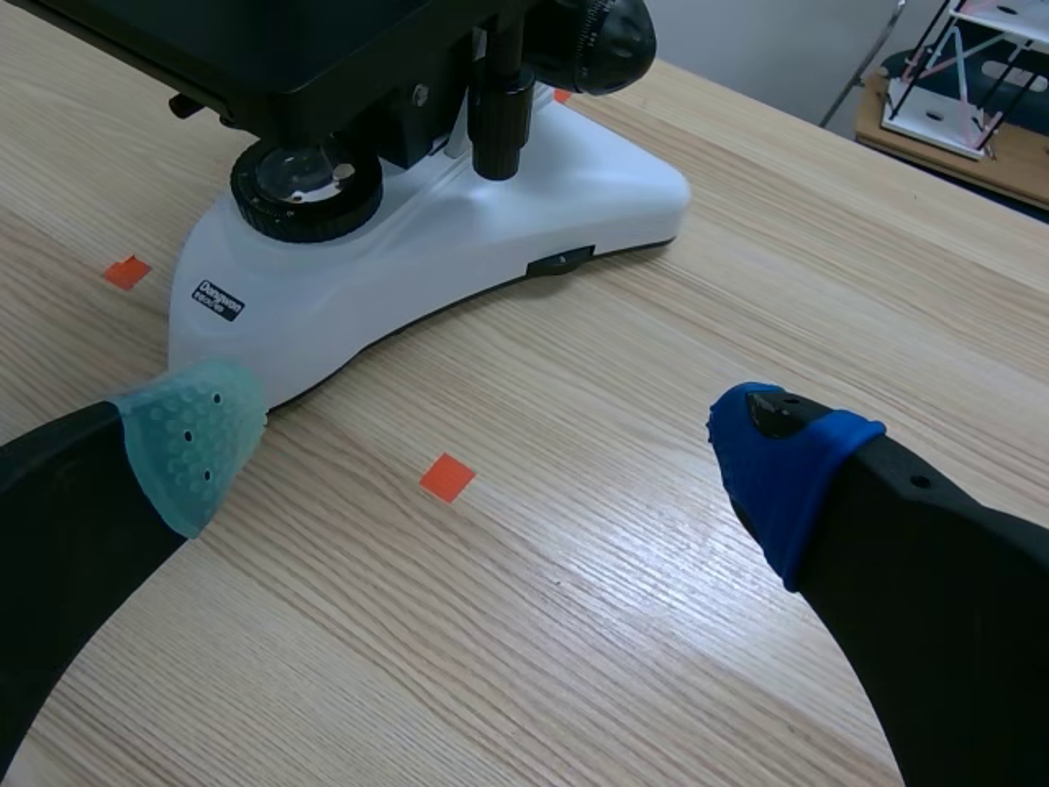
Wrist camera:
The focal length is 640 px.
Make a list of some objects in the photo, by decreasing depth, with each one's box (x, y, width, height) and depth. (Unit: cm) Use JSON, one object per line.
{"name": "white shelf rack", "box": [882, 0, 167, 159], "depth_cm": 99.1}
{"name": "red tape square", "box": [103, 256, 48, 36], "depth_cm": 34.6}
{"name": "red tape square", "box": [421, 454, 54, 49], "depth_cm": 30.4}
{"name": "white microscope", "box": [11, 0, 679, 407], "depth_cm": 29.4}

